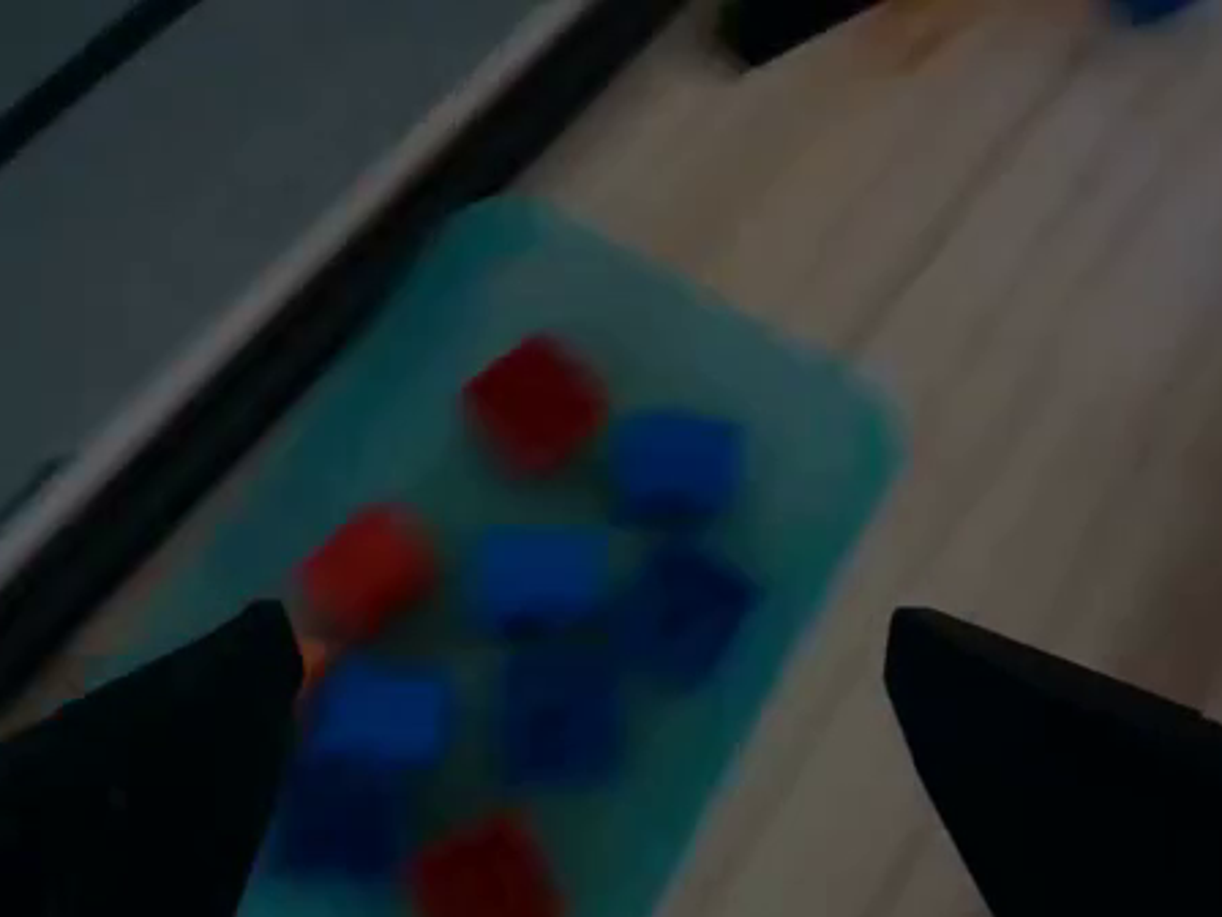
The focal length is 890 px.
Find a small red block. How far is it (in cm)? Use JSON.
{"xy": [366, 574], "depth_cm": 23.2}
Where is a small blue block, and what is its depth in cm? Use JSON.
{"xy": [675, 448], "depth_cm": 24.3}
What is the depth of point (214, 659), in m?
0.086
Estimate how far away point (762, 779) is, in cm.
24.9
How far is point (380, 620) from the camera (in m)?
0.241
